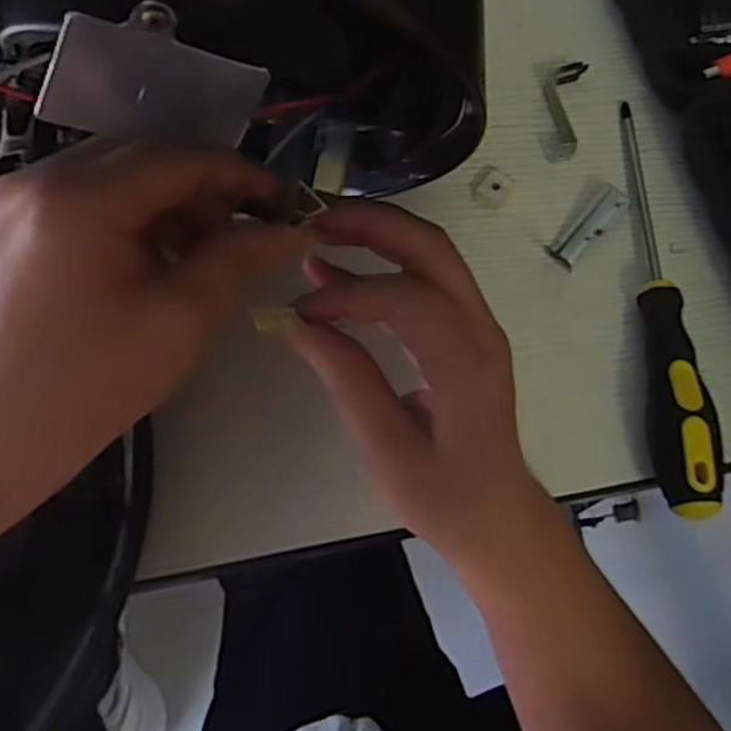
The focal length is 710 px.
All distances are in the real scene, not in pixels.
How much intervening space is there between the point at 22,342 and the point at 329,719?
391 millimetres

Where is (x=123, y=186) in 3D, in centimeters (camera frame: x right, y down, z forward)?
(-6.3, -5.0, 20.0)

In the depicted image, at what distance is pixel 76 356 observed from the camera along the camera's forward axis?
20.1 cm

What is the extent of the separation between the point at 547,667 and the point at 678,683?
0.089 m

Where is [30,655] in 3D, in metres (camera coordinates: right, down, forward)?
(-0.118, 0.100, 0.322)

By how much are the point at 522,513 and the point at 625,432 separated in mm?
96

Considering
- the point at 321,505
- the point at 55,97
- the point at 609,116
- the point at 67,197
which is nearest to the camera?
the point at 67,197

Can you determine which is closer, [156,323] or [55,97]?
[156,323]

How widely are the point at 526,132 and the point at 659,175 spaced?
7.9 centimetres

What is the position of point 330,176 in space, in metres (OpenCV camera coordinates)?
(-0.014, -0.077, 0.286)

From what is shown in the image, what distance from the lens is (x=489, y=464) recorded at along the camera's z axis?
0.248 metres

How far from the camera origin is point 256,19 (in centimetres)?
25.9

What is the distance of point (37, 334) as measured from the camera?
0.646ft

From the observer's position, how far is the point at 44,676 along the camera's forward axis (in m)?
0.325

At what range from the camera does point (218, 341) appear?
1.027 ft

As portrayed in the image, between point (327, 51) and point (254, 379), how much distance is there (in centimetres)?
13.7

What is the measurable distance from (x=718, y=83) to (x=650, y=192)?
7.9 cm

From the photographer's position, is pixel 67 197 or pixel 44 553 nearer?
pixel 67 197

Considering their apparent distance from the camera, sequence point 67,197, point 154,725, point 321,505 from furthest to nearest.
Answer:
point 154,725, point 321,505, point 67,197

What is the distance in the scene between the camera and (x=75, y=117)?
0.777 ft

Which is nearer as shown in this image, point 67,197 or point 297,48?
point 67,197

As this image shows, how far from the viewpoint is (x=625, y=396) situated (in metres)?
0.330

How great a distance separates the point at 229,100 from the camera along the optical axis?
9.46 inches
